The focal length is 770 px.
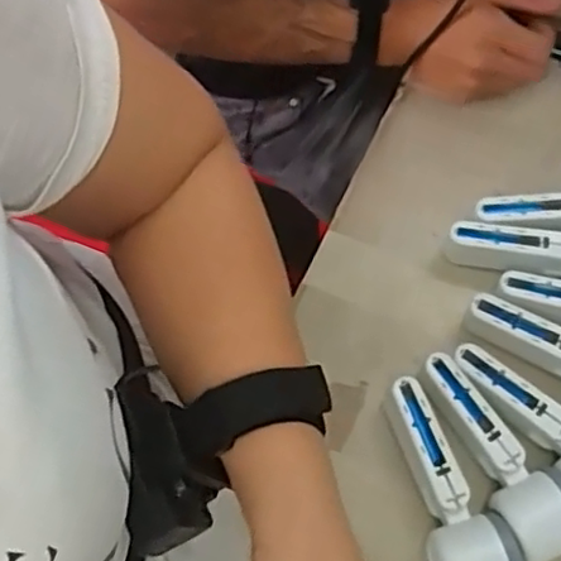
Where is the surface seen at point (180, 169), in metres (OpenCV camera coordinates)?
(-0.046, -0.051, 0.360)

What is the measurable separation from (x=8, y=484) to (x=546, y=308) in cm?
47.4

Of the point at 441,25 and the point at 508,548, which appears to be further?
the point at 441,25

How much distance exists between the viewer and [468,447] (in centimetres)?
58.1

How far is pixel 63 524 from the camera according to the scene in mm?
234

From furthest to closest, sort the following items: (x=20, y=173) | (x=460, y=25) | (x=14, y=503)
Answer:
(x=460, y=25)
(x=20, y=173)
(x=14, y=503)

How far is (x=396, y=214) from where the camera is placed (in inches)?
26.43

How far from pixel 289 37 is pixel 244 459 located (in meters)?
0.457

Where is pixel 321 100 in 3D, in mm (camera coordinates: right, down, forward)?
(45, -195, 846)

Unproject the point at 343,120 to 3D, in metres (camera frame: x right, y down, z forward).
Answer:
(0.069, -0.176, 0.857)

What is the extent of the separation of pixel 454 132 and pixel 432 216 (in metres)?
0.090

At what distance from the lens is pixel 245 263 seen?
346 mm

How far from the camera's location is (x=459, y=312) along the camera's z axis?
63.9 cm

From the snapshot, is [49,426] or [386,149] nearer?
[49,426]

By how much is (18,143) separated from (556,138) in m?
0.562

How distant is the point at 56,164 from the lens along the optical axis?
0.271m

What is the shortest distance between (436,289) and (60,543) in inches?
18.39

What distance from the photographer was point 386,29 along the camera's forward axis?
676mm

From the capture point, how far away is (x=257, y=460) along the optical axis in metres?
0.308

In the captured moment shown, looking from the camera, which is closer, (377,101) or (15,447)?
(15,447)

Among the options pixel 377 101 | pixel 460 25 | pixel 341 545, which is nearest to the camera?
pixel 341 545

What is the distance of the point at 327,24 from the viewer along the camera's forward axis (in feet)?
2.191

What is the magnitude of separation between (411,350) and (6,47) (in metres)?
0.451
